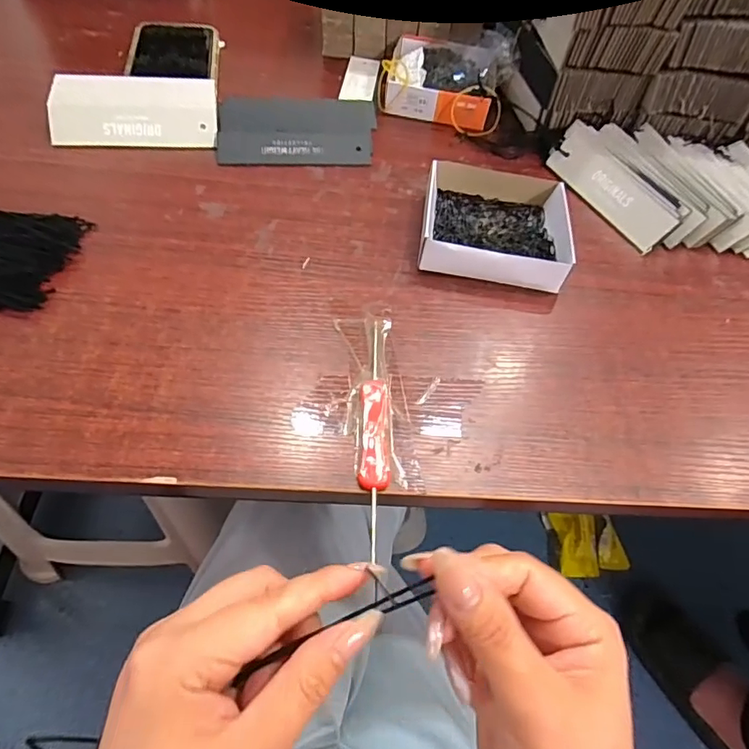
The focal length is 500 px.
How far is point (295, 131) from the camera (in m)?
0.424
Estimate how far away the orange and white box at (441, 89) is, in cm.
49.1
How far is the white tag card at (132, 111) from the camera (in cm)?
40.7
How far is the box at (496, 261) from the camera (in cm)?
37.7
